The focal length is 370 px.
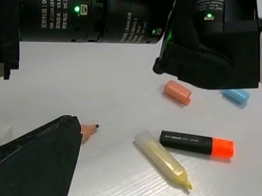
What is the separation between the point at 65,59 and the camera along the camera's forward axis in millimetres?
595

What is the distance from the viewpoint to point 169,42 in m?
0.26

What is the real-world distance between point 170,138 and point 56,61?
214mm

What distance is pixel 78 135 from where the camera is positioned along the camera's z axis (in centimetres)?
15.8

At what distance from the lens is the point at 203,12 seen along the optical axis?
10.68 inches

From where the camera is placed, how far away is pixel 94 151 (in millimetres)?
498

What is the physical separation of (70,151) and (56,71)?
0.44m

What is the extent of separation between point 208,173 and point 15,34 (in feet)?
1.13

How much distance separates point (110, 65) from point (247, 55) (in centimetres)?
36.3

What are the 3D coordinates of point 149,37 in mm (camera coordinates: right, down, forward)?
(14, -45, 276)

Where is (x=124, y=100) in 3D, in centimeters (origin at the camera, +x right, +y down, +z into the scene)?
(-0.8, 0.3, 56.0)

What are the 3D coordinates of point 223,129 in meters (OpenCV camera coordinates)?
(0.140, 0.047, 0.552)

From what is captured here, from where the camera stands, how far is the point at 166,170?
48.6 centimetres

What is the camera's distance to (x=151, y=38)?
27.8cm

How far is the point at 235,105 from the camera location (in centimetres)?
58.6

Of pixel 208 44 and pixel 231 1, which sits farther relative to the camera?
pixel 231 1

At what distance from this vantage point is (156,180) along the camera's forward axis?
19.01 inches

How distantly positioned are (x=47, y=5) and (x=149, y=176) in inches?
11.79
